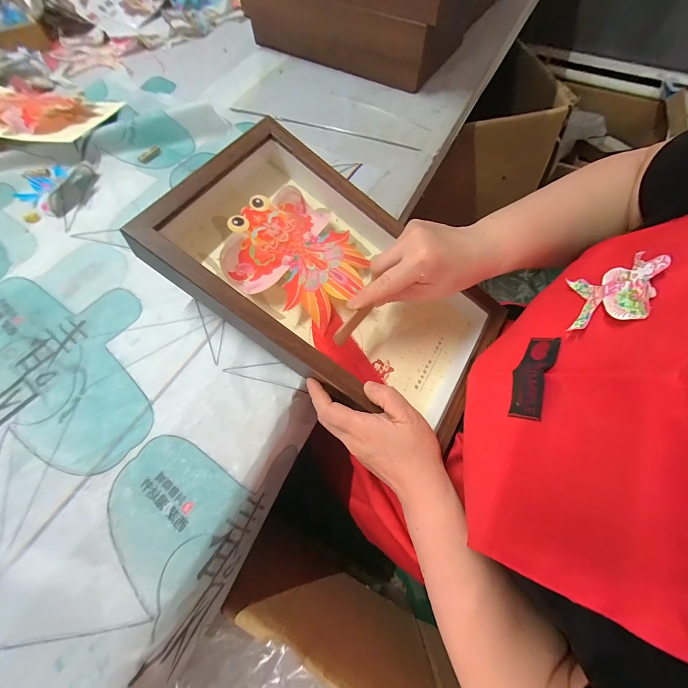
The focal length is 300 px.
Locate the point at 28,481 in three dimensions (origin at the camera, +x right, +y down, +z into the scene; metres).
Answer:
(-0.288, 0.126, 0.276)

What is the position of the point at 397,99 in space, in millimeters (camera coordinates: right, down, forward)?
(89, -406, 501)

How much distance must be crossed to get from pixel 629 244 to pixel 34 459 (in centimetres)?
53.0

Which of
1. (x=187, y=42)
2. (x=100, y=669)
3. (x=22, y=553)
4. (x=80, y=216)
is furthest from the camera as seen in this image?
(x=187, y=42)

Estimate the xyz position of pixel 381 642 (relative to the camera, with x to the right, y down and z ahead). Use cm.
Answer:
(4.6, 36.5, 36.9)

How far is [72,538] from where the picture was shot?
25.6 cm

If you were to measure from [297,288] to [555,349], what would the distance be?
0.736ft

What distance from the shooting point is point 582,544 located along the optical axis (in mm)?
158

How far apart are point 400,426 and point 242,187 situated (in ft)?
0.993

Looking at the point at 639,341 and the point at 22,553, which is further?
the point at 22,553

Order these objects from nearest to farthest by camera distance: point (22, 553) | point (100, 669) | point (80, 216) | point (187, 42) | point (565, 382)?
point (565, 382), point (100, 669), point (22, 553), point (80, 216), point (187, 42)

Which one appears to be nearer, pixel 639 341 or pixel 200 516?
pixel 639 341

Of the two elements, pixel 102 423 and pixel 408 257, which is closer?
pixel 408 257

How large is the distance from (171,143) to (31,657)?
0.590 meters

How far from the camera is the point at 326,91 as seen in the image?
0.526m

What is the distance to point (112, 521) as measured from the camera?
262mm

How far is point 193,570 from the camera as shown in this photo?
24.8 centimetres

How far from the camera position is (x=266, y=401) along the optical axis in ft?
0.979

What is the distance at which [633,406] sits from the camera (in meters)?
0.161

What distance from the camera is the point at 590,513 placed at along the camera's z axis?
0.162 m

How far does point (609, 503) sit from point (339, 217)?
34.6 cm

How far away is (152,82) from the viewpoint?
53.9 cm

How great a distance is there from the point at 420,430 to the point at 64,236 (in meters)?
0.501
